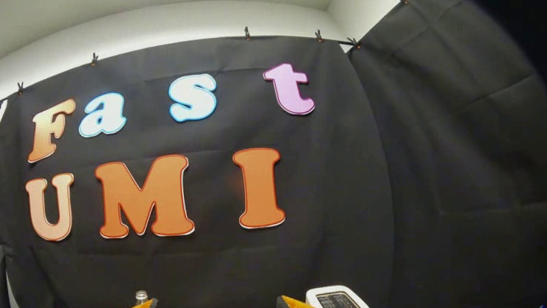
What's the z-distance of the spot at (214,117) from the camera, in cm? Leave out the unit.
85.8
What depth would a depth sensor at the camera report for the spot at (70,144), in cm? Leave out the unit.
71.0
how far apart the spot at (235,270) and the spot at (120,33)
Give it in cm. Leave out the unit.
148.4
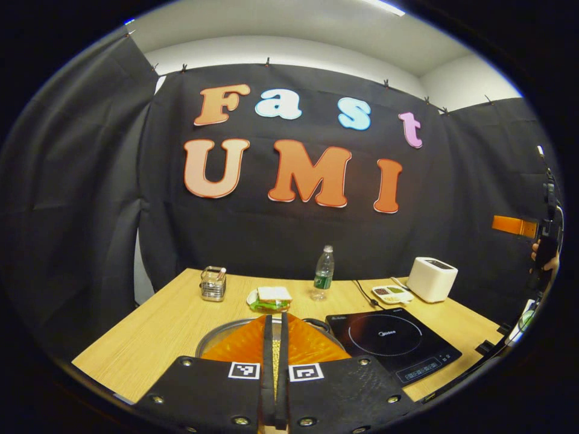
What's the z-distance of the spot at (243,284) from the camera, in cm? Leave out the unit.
68.1
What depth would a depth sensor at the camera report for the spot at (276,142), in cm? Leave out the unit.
80.0
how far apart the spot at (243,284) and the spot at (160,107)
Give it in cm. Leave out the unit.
112.8
